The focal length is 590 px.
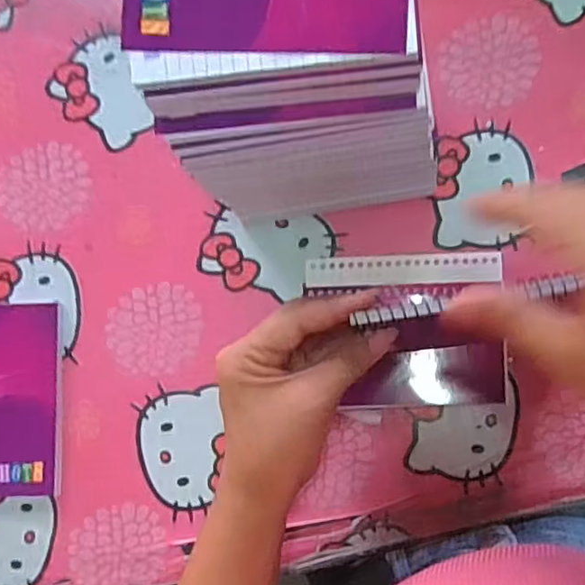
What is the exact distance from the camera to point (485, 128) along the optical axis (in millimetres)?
407

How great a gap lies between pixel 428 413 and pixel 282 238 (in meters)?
0.154

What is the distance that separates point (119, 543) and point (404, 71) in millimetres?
334

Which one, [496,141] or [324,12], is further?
[496,141]

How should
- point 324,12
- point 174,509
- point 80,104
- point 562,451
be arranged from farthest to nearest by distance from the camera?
point 80,104, point 174,509, point 562,451, point 324,12

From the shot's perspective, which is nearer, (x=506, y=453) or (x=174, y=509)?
(x=506, y=453)

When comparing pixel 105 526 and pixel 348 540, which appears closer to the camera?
pixel 348 540

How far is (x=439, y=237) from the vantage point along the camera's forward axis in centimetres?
39.7

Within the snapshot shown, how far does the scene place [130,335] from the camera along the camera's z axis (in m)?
0.428

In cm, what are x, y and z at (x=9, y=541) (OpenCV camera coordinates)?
(-18.9, 17.1, 41.2)

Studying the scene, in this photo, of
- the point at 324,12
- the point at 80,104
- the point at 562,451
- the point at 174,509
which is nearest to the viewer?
the point at 324,12

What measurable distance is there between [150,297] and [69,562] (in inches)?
7.30

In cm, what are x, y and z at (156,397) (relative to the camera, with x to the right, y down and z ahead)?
(-9.0, 7.4, 41.5)

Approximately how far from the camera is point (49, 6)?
19.51 inches

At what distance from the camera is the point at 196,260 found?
1.407ft

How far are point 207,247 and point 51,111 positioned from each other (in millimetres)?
151

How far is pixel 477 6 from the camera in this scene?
0.426 metres

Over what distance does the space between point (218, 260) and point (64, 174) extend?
0.419 feet

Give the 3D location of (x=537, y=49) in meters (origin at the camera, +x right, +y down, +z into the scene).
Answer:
(0.166, -0.159, 0.409)

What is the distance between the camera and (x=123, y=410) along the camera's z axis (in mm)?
415

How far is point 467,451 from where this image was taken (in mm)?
359

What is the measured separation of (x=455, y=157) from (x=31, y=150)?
0.297 m

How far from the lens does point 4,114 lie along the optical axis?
48.5cm
